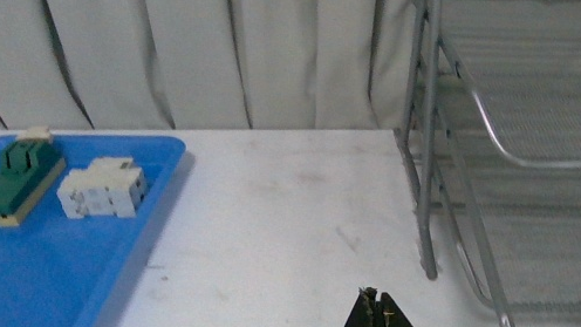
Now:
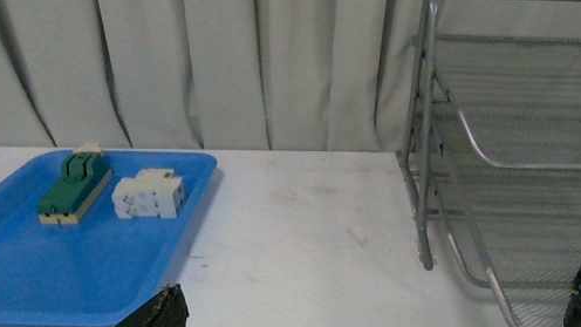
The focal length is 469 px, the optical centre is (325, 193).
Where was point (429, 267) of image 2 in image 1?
[432, 277]
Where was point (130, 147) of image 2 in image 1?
[90, 127]
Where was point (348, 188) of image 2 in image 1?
[338, 174]
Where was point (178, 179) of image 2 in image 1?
[137, 171]
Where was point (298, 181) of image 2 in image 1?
[280, 167]
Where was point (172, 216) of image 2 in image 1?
[130, 214]
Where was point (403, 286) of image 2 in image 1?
[401, 302]
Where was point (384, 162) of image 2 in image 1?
[381, 142]
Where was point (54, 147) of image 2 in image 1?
[2, 129]
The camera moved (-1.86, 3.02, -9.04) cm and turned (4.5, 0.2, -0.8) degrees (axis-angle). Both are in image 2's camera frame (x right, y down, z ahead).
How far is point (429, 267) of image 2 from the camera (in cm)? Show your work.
In image 1: (432, 277)
Lens distortion: small
Without the rotation = (432, 277) rotated by (-4.5, -0.2, 0.8) degrees = (431, 317)
Shift in y = 317 − 267 = 50 px
Pixels from centre = 317 − 193 = 124 px
Depth = (focal length × move down − pixels from centre × move ahead) / shift = (469 × 3.02 − 124 × (-9.04)) / 50 = (1416.38 − (-1120.96)) / 50 = 2537.34 / 50 = 50.7 cm
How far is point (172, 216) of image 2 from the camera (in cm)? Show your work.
In image 1: (130, 214)
Lens distortion: small
Without the rotation = (130, 214) rotated by (-4.5, -0.2, 0.8) degrees = (126, 248)
Shift in x = 126 − 172 = -46 px
Pixels from centre = 126 − 325 = -199 px
Depth = (focal length × move right − pixels from centre × move ahead) / shift = (469 × (-1.86) − (-199) × (-9.04)) / (-46) = (-872.34 − 1798.96) / (-46) = -2671.3 / (-46) = 58.1 cm
